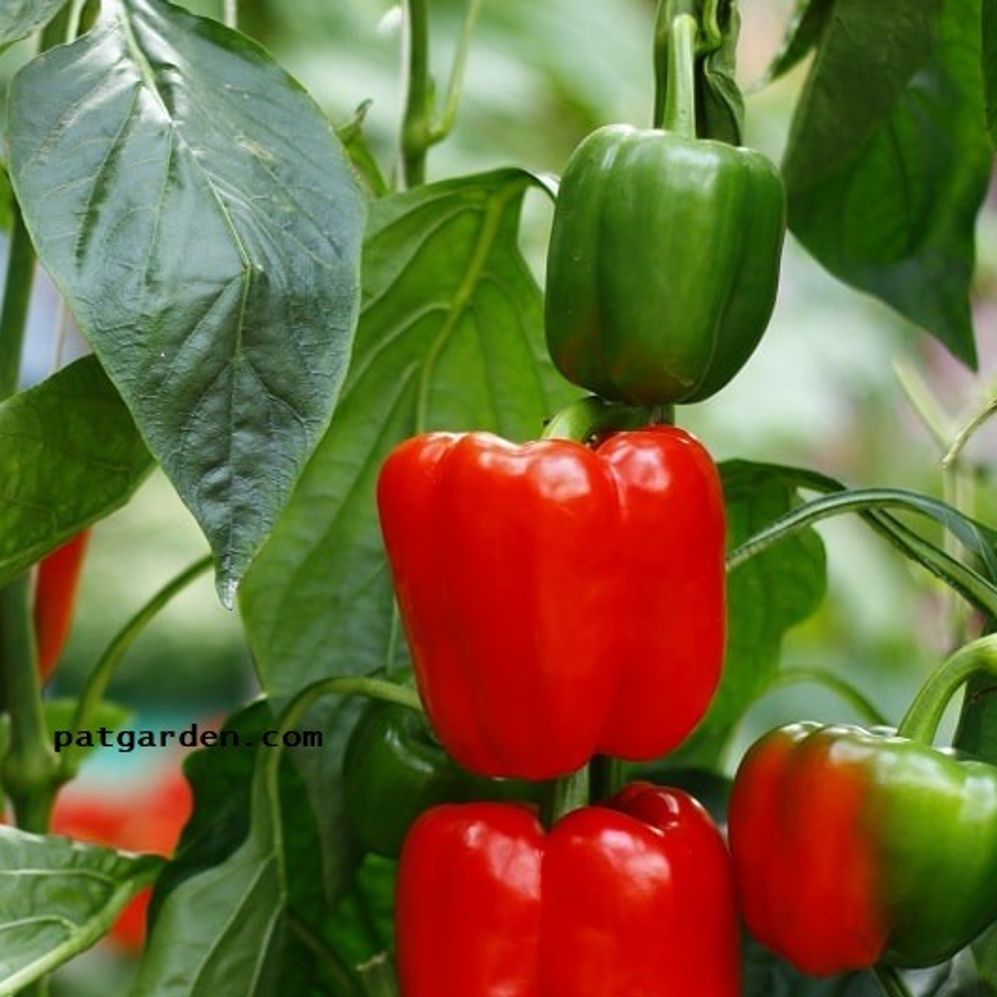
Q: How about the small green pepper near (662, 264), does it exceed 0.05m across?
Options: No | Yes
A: Yes
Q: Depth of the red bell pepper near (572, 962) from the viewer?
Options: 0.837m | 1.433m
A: 0.837m
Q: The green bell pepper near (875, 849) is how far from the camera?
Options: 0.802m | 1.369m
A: 0.802m
